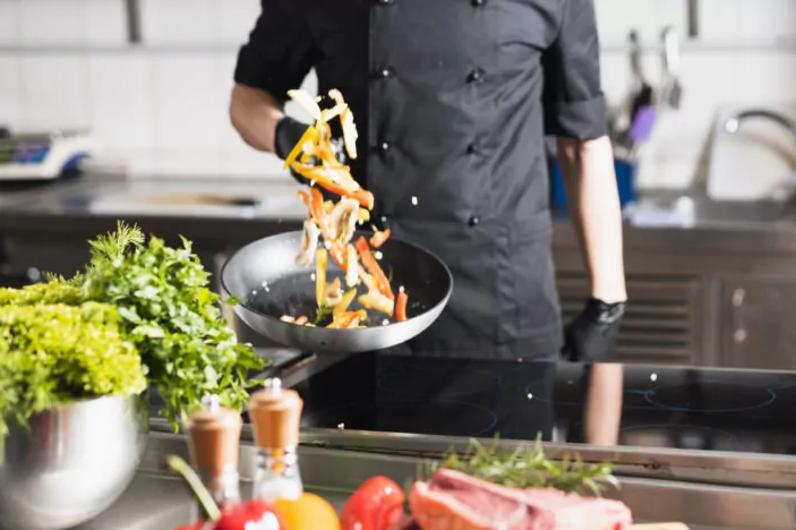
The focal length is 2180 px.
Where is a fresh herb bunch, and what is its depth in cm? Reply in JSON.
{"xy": [170, 319], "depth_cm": 208.2}
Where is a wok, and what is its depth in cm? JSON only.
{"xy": [296, 295], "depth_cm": 250.9}
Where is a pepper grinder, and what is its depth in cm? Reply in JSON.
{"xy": [276, 442], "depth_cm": 186.8}
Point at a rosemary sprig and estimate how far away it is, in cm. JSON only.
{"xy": [524, 469], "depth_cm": 192.7}
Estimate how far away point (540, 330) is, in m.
3.15
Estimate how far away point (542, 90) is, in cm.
313.3
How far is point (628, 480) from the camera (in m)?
2.11
